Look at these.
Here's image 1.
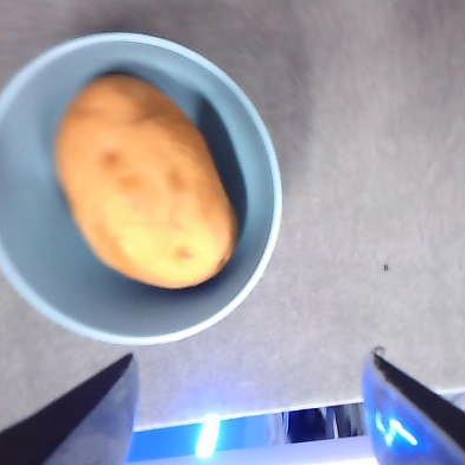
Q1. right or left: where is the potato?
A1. left

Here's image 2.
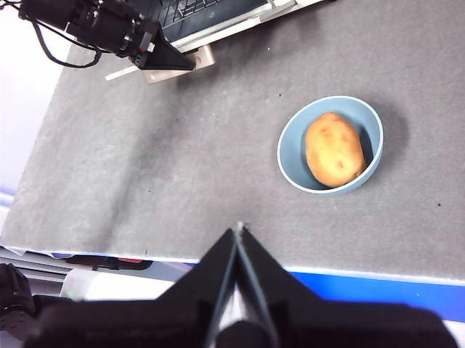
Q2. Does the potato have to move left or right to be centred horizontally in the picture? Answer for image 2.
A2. left

